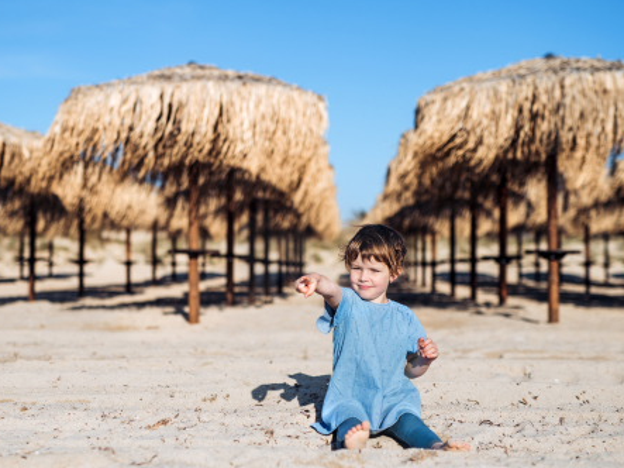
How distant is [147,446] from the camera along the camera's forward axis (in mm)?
2173

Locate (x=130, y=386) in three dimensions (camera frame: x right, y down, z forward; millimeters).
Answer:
(-1163, 976, 3240)

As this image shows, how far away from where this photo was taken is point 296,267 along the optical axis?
17.6 m

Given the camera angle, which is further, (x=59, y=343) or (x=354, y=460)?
(x=59, y=343)

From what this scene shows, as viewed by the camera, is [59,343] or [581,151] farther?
[581,151]

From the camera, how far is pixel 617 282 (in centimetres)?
1920

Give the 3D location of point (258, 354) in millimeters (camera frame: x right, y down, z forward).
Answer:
(-478, 1059, 4554)

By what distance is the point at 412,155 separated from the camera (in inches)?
282

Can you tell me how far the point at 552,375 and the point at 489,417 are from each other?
4.32ft

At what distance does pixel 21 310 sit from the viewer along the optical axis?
7.95 m

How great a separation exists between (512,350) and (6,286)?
14.5m

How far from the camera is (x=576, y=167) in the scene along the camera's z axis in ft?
23.2

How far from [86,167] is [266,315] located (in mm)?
3395

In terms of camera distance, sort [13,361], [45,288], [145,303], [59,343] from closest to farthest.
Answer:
[13,361] < [59,343] < [145,303] < [45,288]

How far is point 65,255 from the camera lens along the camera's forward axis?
97.5ft

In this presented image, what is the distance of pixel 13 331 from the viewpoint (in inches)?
208

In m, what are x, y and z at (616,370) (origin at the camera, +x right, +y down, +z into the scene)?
(2.21, 0.99, 4.01)

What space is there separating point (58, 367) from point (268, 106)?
387cm

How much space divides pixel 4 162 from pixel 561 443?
28.7 feet

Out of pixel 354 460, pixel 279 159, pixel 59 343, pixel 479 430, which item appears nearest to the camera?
pixel 354 460

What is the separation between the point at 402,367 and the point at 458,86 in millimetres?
5512

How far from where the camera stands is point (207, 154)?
626 cm

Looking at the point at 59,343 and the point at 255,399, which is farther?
the point at 59,343
